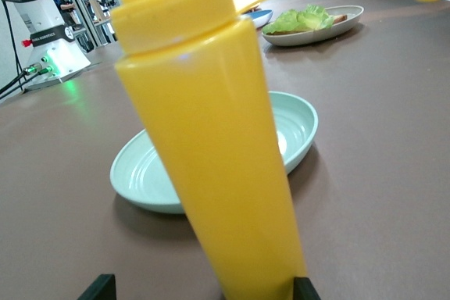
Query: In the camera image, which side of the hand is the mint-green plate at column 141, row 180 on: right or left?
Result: Left.
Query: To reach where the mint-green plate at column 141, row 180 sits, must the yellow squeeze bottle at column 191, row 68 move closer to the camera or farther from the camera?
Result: Farther.
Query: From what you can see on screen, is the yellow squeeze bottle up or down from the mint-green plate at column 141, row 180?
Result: Up.
